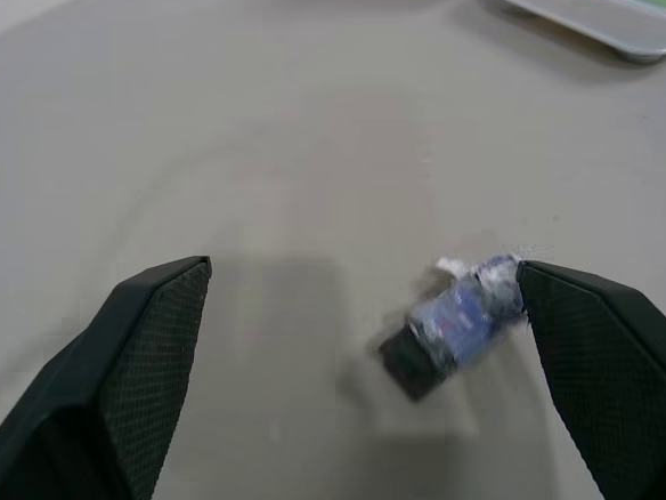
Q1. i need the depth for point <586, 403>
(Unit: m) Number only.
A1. 0.075

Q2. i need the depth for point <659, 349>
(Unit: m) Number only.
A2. 0.063

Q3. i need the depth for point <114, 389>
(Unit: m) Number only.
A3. 0.060

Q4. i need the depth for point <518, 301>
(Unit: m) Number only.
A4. 0.104

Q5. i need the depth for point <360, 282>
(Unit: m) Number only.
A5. 0.131

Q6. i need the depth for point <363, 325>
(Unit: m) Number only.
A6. 0.123

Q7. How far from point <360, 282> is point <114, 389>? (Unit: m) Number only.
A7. 0.081

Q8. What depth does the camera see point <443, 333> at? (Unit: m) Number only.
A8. 0.102

